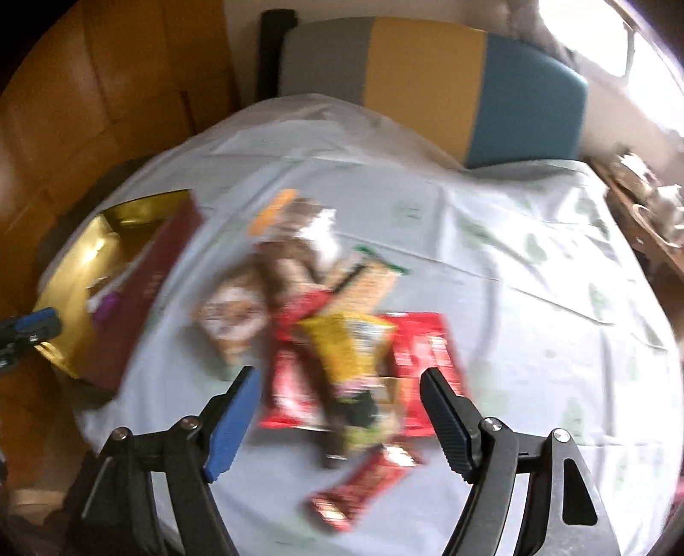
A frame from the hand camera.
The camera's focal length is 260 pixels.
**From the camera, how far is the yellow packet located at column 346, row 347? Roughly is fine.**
18 centimetres

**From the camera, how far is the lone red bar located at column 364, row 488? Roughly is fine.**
14 centimetres

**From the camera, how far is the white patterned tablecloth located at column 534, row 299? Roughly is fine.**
25 centimetres

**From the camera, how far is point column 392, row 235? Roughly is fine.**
30 centimetres

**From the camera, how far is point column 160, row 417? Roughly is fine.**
18 centimetres

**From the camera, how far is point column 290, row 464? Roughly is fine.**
17 centimetres

